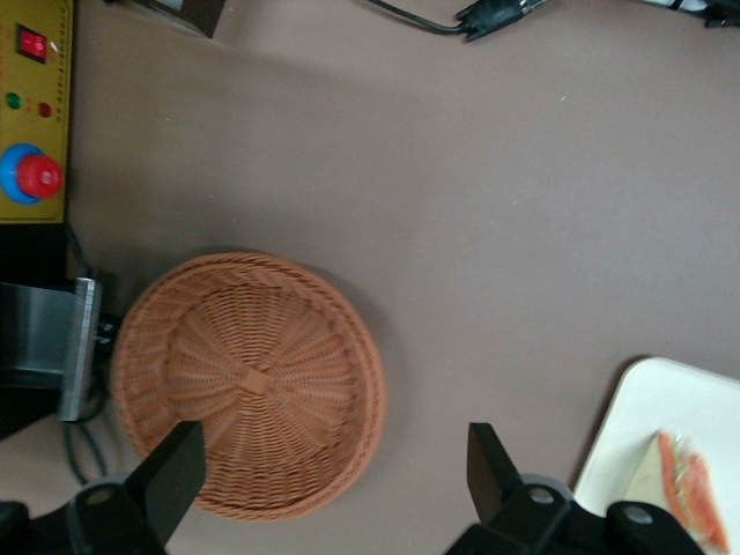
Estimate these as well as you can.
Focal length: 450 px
A string stretched from the red button at pixel (35, 174) to the sandwich at pixel (682, 487) would measure 69.0 centimetres.
The straight-line distance between the spot at pixel (130, 23) and the cream tray at pixel (659, 405) is 69.9 centimetres.
When the red button at pixel (35, 174) and the cream tray at pixel (659, 405) are compared by camera distance, the farther is the cream tray.
